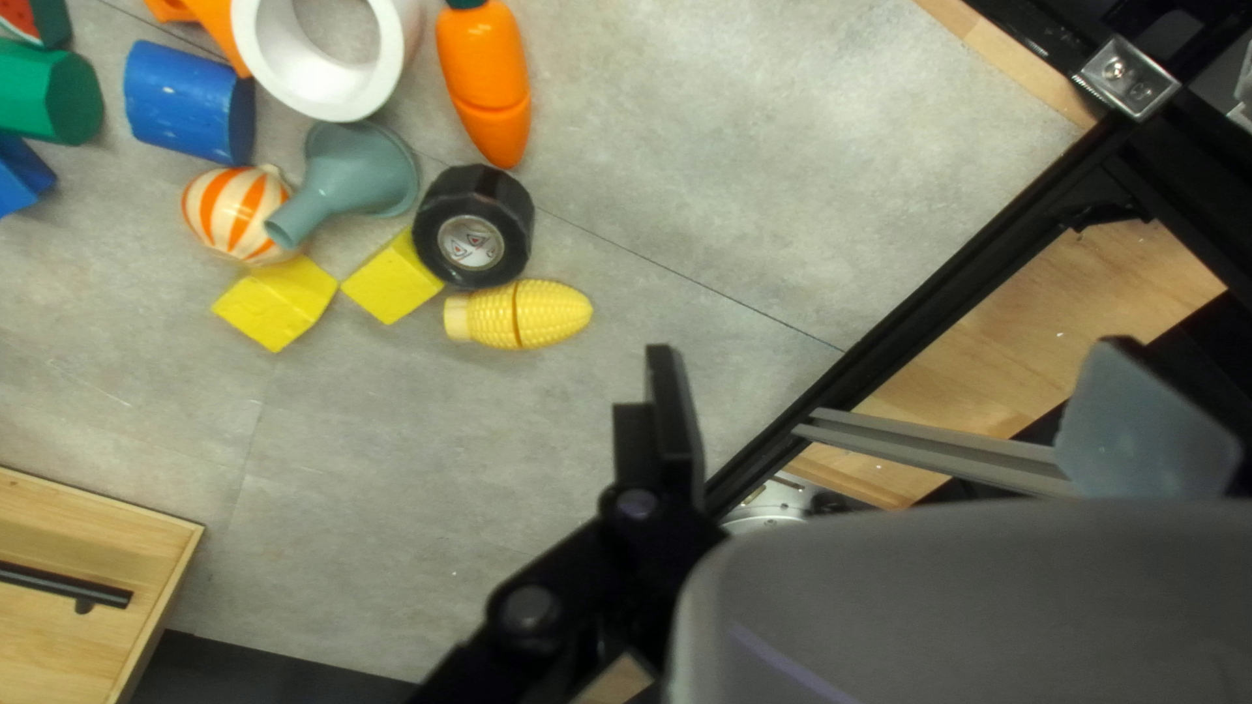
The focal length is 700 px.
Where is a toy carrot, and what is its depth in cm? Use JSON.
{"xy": [488, 84], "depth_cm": 28.0}
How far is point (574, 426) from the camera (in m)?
0.47
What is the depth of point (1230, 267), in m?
0.27
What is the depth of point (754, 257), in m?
0.37
